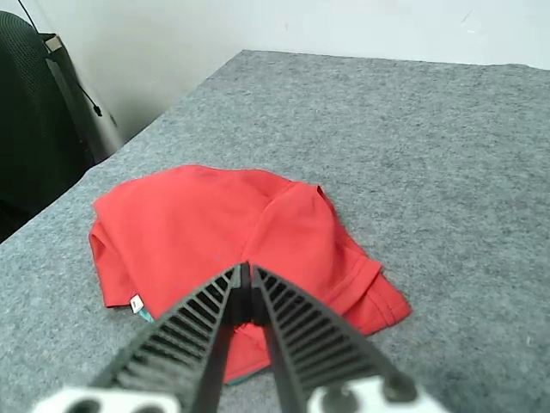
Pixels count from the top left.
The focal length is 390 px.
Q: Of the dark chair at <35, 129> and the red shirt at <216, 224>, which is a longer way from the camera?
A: The dark chair
